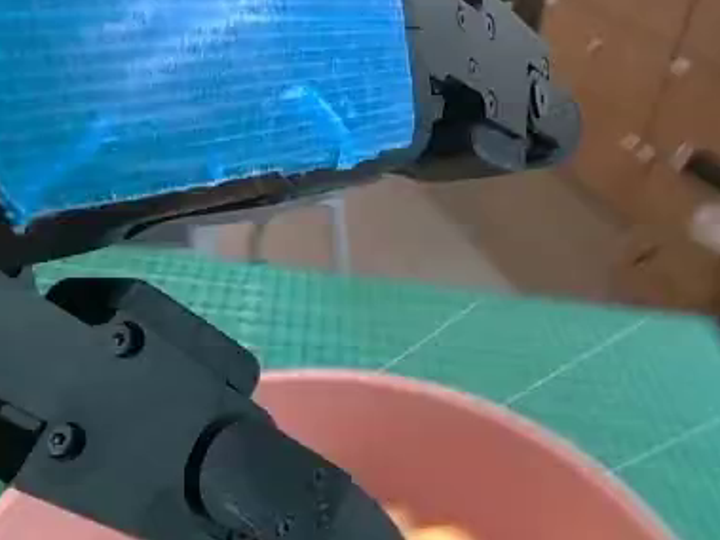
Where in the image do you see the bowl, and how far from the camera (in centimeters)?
[610, 533], 22.6 centimetres

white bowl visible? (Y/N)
N

